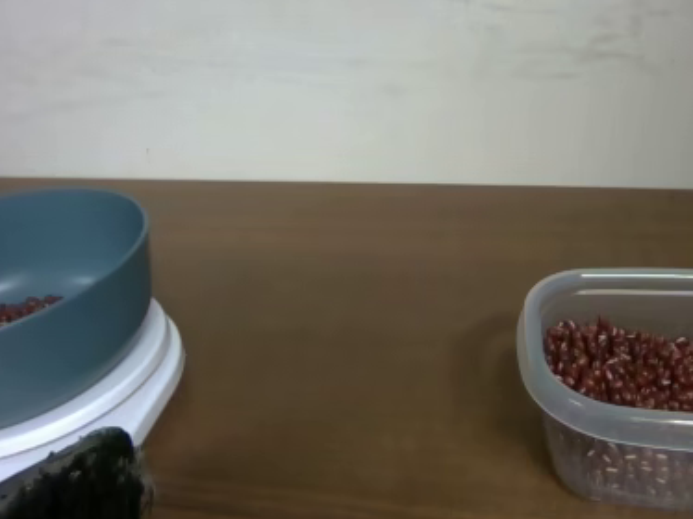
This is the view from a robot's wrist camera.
> from the fingertips, is the bowl near 2,290 under 30cm away
Write 1 for yes and 0 for no.
0
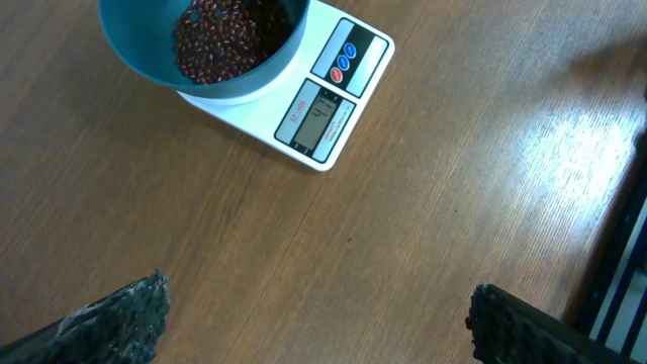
> from the fingertips, is the scale near 330,106 under 10cm away
Write 1 for yes and 0 for no.
0
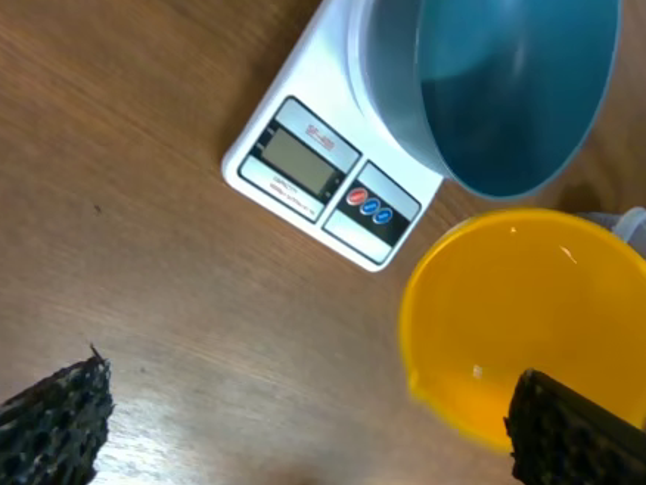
> from the fingertips, is the scoop near 539,319 under 10cm away
Write 1 for yes and 0 for no.
1
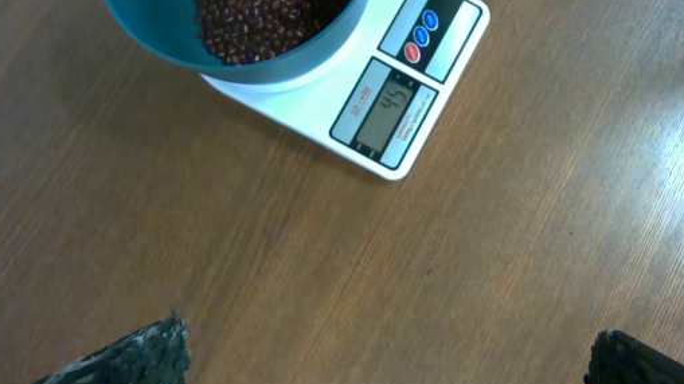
> from the fingertips, is the white scale near 428,81 under 60cm away
Write 1 for yes and 0 for no.
1
